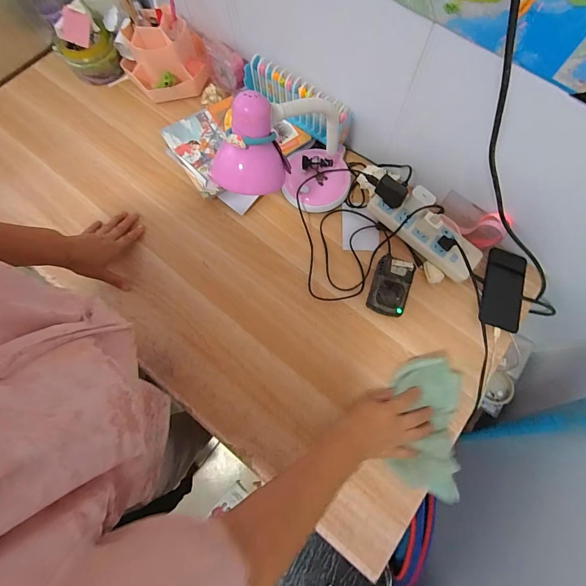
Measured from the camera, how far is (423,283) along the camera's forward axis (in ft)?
2.023

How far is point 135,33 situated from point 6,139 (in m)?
0.372

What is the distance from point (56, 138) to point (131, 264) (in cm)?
36.1

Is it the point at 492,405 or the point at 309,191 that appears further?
the point at 492,405

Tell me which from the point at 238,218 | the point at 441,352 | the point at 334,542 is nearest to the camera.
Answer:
the point at 334,542

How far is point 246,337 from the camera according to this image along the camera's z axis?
62.0 cm

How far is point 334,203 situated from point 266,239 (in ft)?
0.508

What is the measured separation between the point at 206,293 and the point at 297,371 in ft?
0.726

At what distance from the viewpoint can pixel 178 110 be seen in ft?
2.453

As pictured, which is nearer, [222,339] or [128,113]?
[222,339]

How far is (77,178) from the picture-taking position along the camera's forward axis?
712 millimetres

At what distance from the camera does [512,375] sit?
82.5 centimetres

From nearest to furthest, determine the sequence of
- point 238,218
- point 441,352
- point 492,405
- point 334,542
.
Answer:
point 334,542, point 441,352, point 238,218, point 492,405

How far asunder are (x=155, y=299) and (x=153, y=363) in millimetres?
114

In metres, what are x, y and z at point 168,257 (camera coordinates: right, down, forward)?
(-0.240, -0.072, 0.665)

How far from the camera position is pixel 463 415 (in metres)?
0.567

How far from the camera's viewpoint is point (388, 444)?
0.507m

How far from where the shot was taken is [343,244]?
64.5 cm

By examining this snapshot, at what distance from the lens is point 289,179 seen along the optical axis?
671mm

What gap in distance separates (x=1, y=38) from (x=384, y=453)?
1170 millimetres

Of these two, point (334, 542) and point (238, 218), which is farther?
point (238, 218)

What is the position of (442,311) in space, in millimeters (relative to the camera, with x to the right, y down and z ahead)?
(284, 33, 612)

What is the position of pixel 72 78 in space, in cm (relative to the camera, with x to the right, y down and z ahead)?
(-51.3, -50.6, 77.4)
